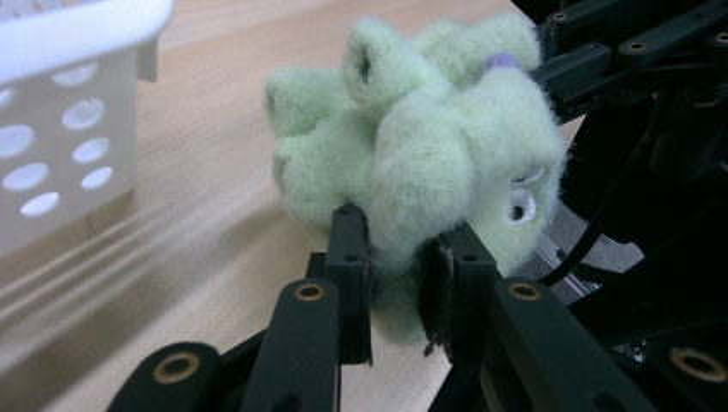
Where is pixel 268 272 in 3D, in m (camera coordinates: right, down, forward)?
(-0.037, 0.025, 0.143)

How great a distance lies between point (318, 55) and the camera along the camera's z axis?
215 millimetres

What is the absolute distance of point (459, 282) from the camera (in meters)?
0.067

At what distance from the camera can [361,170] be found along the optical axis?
8.6 cm

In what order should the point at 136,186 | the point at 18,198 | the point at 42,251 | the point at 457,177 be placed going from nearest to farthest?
the point at 457,177
the point at 18,198
the point at 42,251
the point at 136,186

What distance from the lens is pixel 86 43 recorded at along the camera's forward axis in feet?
0.197

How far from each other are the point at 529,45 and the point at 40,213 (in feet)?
0.512

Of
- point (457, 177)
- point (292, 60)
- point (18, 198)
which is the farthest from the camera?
point (292, 60)

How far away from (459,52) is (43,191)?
4.95 inches

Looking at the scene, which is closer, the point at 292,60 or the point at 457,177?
the point at 457,177

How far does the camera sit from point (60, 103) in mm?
78

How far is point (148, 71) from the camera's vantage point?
3.51 inches

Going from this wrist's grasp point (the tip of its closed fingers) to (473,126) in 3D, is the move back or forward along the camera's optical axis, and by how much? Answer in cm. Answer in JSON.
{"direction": "back", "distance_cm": 3.3}

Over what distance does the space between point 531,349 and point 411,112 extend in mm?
48

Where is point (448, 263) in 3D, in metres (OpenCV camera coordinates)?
(0.016, 0.011, 0.069)

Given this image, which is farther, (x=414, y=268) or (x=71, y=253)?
(x=71, y=253)

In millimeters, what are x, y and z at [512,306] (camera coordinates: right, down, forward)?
(23, 15, 57)

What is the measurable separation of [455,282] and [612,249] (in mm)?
1483

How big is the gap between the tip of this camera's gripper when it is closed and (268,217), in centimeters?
6.3

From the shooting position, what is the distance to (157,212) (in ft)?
0.442

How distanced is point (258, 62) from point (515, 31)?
12.7cm

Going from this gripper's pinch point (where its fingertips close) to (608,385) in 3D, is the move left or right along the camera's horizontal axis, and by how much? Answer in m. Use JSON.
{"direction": "right", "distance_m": 0.018}

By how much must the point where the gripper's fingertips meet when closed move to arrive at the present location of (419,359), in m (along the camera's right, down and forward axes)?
(0.013, 0.056, 0.040)

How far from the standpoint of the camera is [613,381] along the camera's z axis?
1.68 inches

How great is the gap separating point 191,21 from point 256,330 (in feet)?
0.504

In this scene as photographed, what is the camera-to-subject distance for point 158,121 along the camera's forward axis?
152 mm
